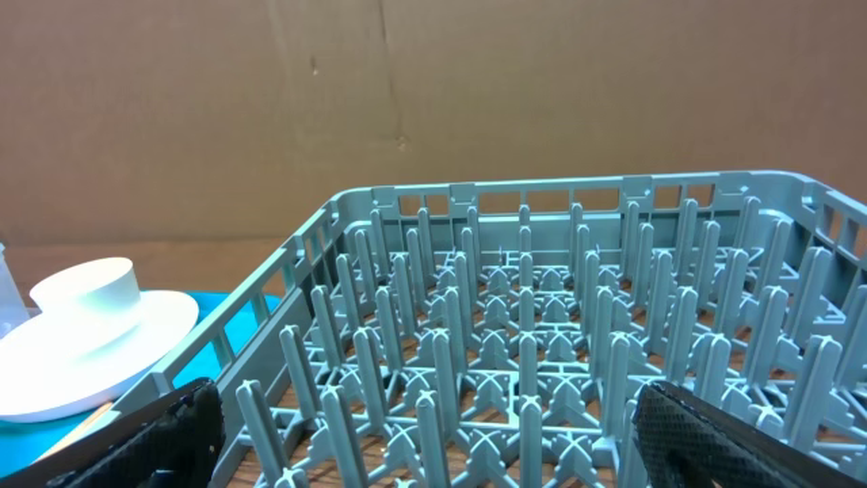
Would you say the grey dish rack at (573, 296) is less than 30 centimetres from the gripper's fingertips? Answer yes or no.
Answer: No.
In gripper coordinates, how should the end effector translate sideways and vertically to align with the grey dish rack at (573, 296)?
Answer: Right 14.1 centimetres / down 15.9 centimetres.
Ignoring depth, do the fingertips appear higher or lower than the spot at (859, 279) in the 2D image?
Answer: Lower.
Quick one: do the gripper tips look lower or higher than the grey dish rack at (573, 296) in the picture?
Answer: Lower.
